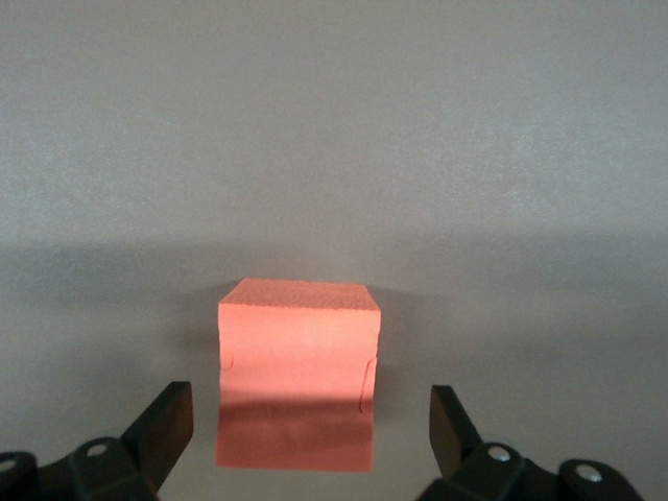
Query: Compute the x-y correction (tool frame, no approach) needed to point the gripper at the orange block @ (296, 344). (in centimetres) Round it. Positive means right and down.
Result: (0, -3)
Query: what depth is the orange block @ (296, 344) at
(in centimetres) Round it.
Result: 14
